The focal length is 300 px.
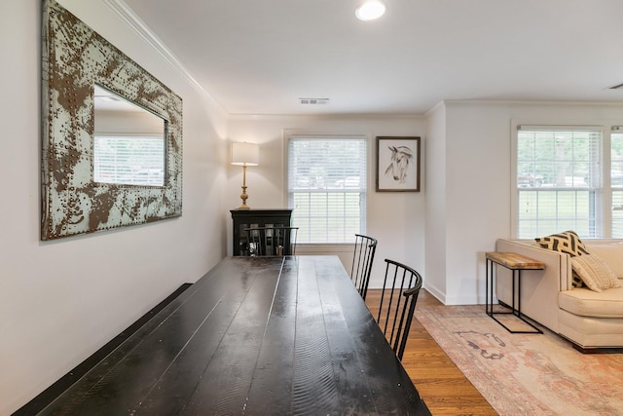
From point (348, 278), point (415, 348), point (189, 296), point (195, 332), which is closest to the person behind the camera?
point (195, 332)

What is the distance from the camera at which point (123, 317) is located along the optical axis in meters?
1.82

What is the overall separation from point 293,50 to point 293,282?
5.67 feet

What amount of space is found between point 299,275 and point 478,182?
271 centimetres

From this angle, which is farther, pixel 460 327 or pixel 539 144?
pixel 539 144

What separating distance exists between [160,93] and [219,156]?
5.20ft

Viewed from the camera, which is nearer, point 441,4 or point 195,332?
point 195,332

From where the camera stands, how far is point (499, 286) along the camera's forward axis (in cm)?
354

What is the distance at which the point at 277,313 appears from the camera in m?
1.39

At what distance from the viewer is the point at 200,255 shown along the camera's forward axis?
3.13 metres

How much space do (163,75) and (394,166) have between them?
2.96m

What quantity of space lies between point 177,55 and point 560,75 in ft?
11.1

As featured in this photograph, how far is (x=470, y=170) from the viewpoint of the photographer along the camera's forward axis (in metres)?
3.62

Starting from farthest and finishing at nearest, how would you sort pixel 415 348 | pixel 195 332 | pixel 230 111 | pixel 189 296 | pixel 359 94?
pixel 230 111 → pixel 359 94 → pixel 415 348 → pixel 189 296 → pixel 195 332

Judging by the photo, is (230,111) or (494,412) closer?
(494,412)

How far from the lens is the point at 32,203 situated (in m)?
1.22

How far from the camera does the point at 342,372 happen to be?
91 cm

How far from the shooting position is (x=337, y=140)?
416 cm

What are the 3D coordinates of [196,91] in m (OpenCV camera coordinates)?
(-1.13, -1.15, 2.99)

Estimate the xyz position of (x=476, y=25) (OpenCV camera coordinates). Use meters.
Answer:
(1.09, -1.20, 2.00)

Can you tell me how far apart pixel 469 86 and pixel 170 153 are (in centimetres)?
293

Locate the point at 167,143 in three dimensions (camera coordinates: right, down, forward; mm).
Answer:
(-1098, -491, 2328)

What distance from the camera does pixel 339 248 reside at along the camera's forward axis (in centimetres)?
419
